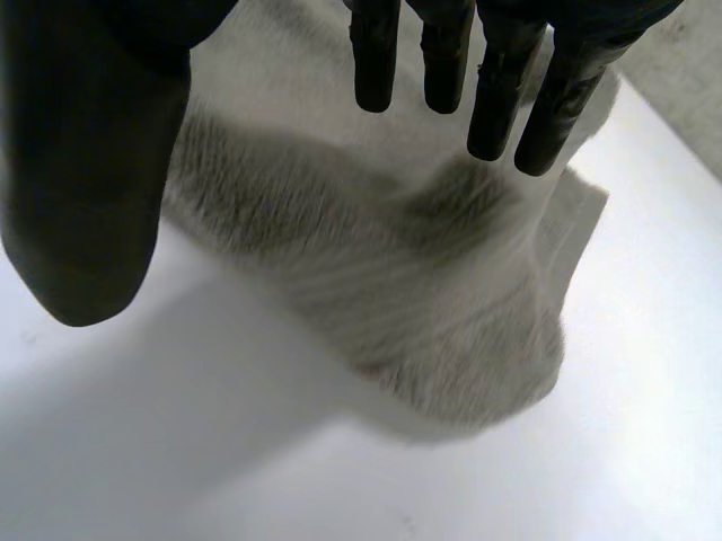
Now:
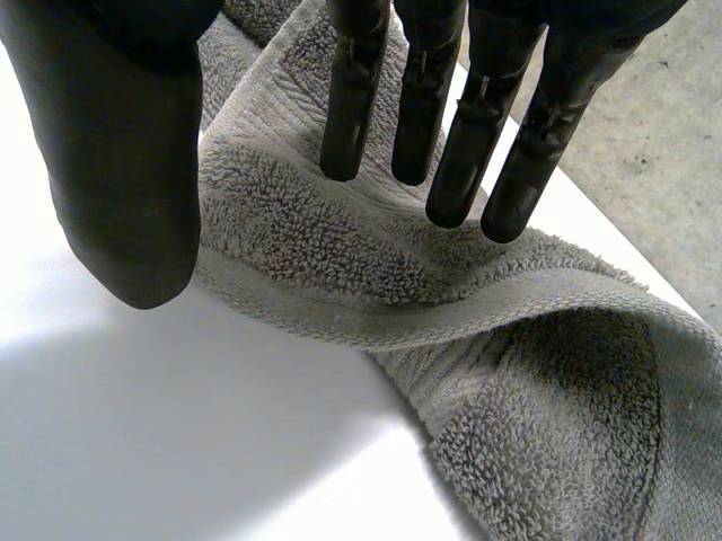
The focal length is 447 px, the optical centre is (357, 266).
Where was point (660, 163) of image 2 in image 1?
[699, 28]
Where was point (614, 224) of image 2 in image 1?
[645, 98]
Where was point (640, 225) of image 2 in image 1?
[671, 97]
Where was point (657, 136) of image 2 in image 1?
out of view
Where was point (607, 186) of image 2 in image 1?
[641, 58]
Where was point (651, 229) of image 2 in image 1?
[682, 100]
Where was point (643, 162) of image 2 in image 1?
[681, 29]
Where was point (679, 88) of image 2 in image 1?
out of view
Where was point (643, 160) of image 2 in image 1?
[681, 26]
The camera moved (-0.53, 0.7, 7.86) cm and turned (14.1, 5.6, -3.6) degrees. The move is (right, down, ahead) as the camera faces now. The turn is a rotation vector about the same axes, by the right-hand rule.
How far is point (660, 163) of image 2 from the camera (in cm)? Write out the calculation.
Match in image 1: (699, 28)
Lens distortion: small
Without the rotation = (699, 28) rotated by (-14.1, -5.6, 3.6) degrees = (619, 182)
Disparity in x = 619 - 660 = -41 px
Pixels from centre = 619 - 357 = 262 px
Depth = (focal length * move right - pixels from centre * move ahead) / disparity = (447 * (-0.53) - 262 * 7.86) / (-41) = (-236.91 - 2059.32) / (-41) = -2296.23 / (-41) = 56.0 cm
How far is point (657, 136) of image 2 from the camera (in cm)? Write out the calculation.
Match in image 1: out of view, so can't triangulate
Estimated depth ≈ 55.3 cm
